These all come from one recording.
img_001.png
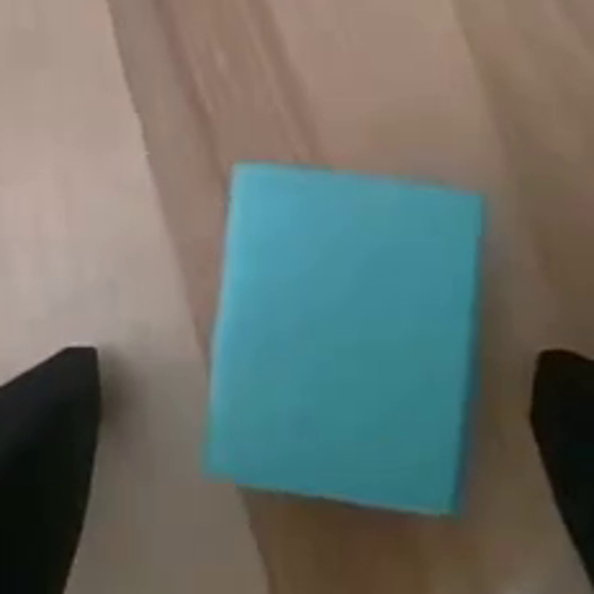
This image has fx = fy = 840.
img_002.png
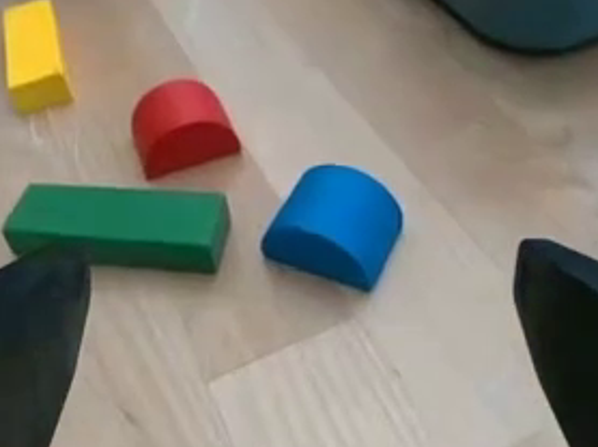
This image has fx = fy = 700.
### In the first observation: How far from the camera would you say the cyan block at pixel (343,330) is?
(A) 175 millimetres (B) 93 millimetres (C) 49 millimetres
(B) 93 millimetres

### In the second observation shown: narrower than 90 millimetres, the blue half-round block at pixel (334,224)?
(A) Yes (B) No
(A) Yes

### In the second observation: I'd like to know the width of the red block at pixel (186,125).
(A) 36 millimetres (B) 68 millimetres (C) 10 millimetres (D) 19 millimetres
(A) 36 millimetres

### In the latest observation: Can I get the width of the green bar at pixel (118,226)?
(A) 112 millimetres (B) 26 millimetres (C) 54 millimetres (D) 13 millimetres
(B) 26 millimetres

